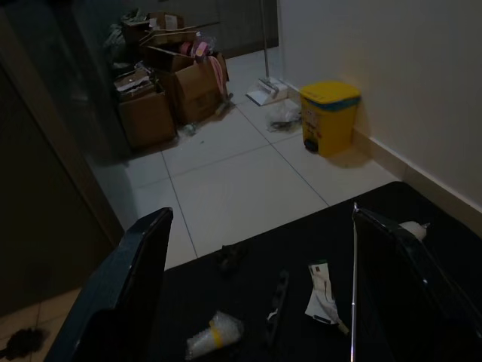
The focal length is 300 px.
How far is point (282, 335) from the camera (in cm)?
80.2
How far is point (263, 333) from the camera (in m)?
0.796
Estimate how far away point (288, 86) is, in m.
1.848
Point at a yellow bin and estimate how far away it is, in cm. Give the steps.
Position in the image: (329, 116)
Edge pixels: (302, 121), (356, 116)
Span in the image = sqrt((356 - 302)**2 + (121 - 116)**2) = 54 px
Actual span ~ 23.6 cm
Depth = focal length * actual span / span in the image = 300 * 23.6 / 54 = 131.1 cm
